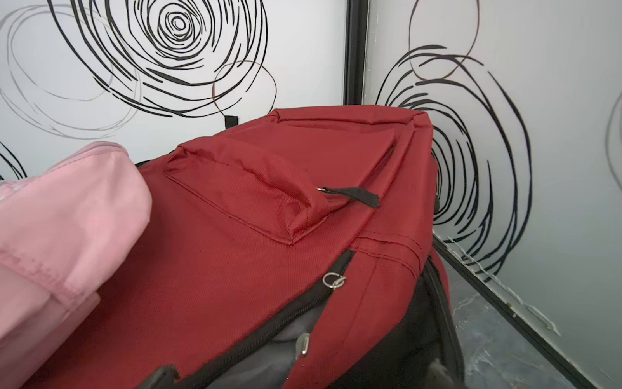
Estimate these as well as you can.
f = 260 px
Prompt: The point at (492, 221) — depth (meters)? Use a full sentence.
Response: The distance between the lens and the point at (492, 221) is 0.306 m.

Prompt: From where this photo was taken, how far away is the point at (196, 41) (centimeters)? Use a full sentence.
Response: The point at (196, 41) is at a depth of 44.6 cm.

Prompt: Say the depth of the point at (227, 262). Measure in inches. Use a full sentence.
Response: Relative to the camera, the point at (227, 262) sits at a depth of 7.7 in.

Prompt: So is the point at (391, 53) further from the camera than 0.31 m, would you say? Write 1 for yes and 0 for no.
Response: 1

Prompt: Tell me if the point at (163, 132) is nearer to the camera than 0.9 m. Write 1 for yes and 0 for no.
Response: 1

